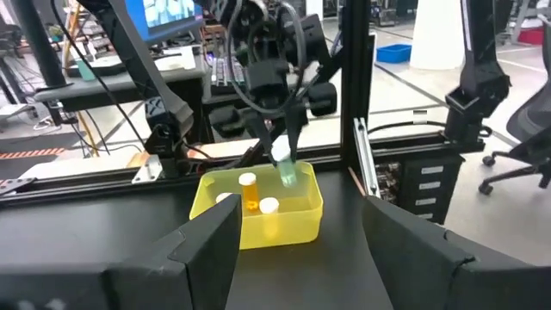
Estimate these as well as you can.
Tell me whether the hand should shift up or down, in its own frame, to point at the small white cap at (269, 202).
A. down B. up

A

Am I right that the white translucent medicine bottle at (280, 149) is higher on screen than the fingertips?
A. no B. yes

B

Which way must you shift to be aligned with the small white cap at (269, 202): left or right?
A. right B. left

B

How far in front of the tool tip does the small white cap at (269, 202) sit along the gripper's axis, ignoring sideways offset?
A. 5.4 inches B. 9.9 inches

B

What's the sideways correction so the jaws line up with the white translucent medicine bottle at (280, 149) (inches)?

left by 0.3 inches

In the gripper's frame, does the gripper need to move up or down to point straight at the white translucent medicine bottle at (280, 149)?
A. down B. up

A

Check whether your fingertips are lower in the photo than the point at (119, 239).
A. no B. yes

A

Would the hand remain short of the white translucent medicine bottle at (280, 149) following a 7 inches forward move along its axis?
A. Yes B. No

A

